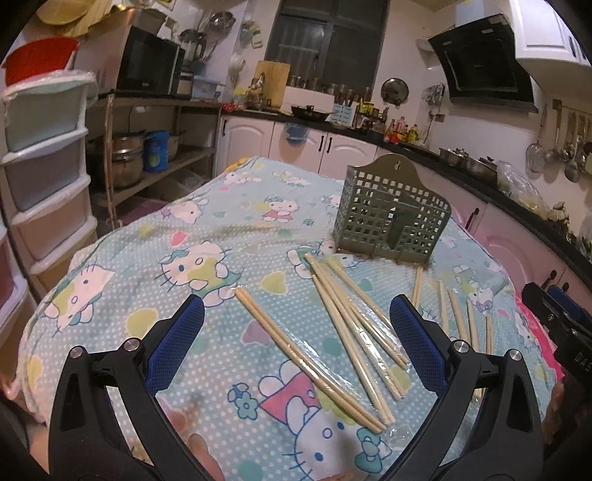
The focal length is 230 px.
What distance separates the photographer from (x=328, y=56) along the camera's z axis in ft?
5.92

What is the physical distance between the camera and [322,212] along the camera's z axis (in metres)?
0.47

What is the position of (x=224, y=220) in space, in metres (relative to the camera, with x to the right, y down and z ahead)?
(-0.114, -0.025, 0.353)

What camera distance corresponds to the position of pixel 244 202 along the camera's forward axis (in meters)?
0.43

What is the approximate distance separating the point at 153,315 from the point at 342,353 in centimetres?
17.8

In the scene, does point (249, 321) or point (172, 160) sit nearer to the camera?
point (249, 321)

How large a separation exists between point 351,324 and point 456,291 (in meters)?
0.23

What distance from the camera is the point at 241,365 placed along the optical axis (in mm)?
155

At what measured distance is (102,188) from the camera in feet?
1.90

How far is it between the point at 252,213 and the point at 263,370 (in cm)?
28.6

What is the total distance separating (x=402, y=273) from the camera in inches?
12.66

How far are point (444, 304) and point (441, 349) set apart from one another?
26.9 centimetres

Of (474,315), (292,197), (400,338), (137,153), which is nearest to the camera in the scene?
(400,338)

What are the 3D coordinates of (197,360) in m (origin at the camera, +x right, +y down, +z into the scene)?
(-0.077, 0.097, 0.148)

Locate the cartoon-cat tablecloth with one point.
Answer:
[148,259]

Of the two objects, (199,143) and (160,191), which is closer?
(160,191)

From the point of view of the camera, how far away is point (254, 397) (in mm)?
133

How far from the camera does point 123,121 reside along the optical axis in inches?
34.88

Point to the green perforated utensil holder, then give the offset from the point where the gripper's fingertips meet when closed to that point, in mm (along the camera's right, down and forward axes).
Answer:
[388,218], offset (142, -62, 196)
